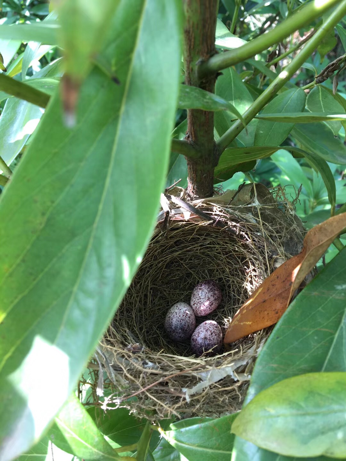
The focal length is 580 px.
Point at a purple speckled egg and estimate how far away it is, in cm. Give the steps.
Pixel: (180, 321)
Edges: (178, 340), (182, 302)
Size in the image = sqrt((182 - 178)^2 + (340 - 302)^2) = 38 px
Real size: about 2.4 cm
Distance = focal length * real size / size in the image = 580 * 2.4 / 38 = 36.6 cm
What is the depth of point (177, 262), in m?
0.383
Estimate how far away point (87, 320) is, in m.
0.182
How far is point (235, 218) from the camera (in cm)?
32.4
